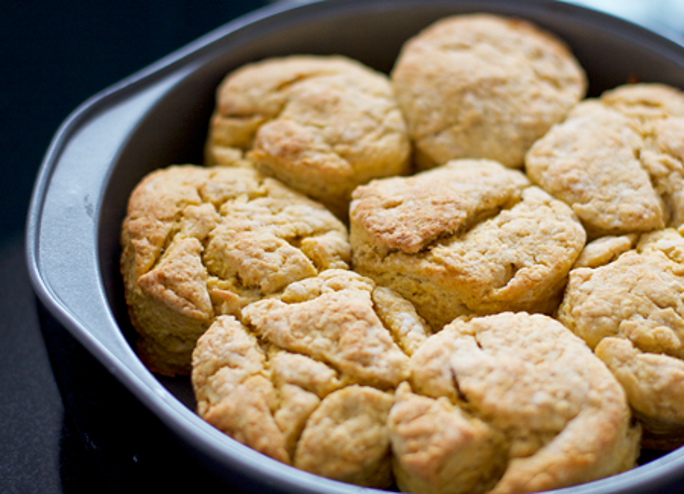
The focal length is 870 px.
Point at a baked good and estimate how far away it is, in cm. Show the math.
Location: (310, 376)
Opposite edges: (195, 388), (408, 367)
Apparent size = √((408 − 195)² + (388 − 367)²) = 214 px
Real size ≈ 5.8 cm
Depth = focal length × real size ÷ apparent size = 870 × 5.8 ÷ 214 = 23.6 cm
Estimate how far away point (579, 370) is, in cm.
23.2
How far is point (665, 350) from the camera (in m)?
0.238
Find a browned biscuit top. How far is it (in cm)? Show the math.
Location: (484, 88)
Opposite edges: (399, 99), (582, 73)
Apparent size = √((582 − 399)² + (99 − 73)²) = 185 px
Real size ≈ 6.5 cm
Depth = focal length × real size ÷ apparent size = 870 × 6.5 ÷ 185 = 30.6 cm
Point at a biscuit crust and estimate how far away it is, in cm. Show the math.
Location: (465, 239)
Opposite edges: (353, 227), (578, 254)
Apparent size = √((578 − 353)² + (254 − 227)²) = 227 px
Real size ≈ 6.7 cm
Depth = focal length × real size ÷ apparent size = 870 × 6.7 ÷ 227 = 25.7 cm
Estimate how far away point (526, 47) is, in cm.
32.1
